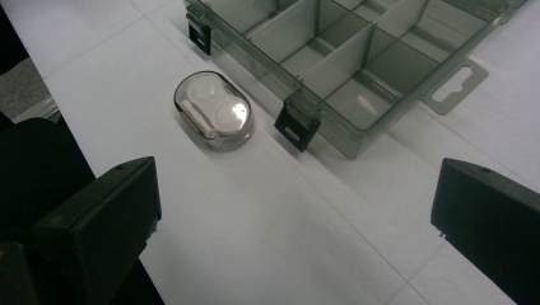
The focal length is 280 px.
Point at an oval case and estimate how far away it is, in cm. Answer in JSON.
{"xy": [212, 111], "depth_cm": 18.6}
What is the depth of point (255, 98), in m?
0.208
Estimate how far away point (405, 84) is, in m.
0.183
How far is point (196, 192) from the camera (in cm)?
18.2
